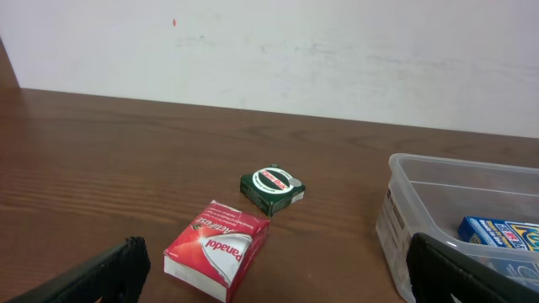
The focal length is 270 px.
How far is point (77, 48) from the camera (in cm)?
56.0
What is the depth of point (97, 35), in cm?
54.7
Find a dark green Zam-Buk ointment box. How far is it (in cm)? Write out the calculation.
Pixel: (272, 188)
Opposite edges: (255, 172), (289, 204)
Apparent span = sqrt((289 - 255)**2 + (204 - 172)**2) = 47 px
Physical span ~ 6.2 cm
Distance from the camera = focal length * physical span / apparent span = 270 * 6.2 / 47 = 35.6 cm
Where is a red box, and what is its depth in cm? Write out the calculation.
Pixel: (210, 253)
Opposite edges: (193, 285), (233, 208)
Apparent span = sqrt((233 - 193)**2 + (285 - 208)**2) = 87 px
Physical span ~ 8.2 cm
Distance from the camera = focal length * physical span / apparent span = 270 * 8.2 / 87 = 25.4 cm
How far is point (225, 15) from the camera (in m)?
0.521
